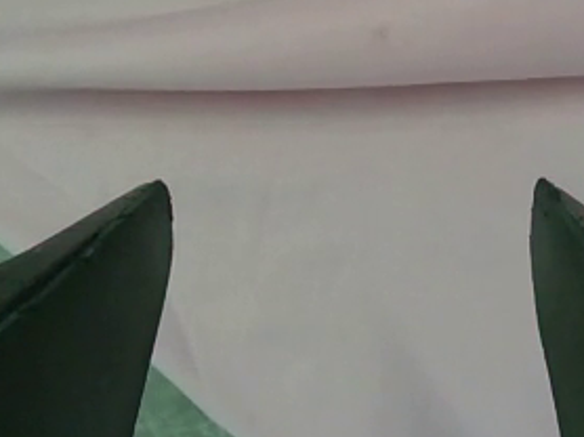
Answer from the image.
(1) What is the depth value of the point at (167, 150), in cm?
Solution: The camera is separated from the point at (167, 150) by 32.9cm.
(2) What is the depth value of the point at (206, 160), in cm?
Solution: The camera is separated from the point at (206, 160) by 32.4cm.
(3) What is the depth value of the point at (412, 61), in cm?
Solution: The camera is separated from the point at (412, 61) by 29.4cm.
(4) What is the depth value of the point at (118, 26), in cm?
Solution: The camera is separated from the point at (118, 26) by 33.0cm.
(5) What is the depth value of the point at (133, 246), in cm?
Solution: The camera is separated from the point at (133, 246) by 13.1cm.
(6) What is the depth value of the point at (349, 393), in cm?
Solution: The camera is separated from the point at (349, 393) by 31.4cm.
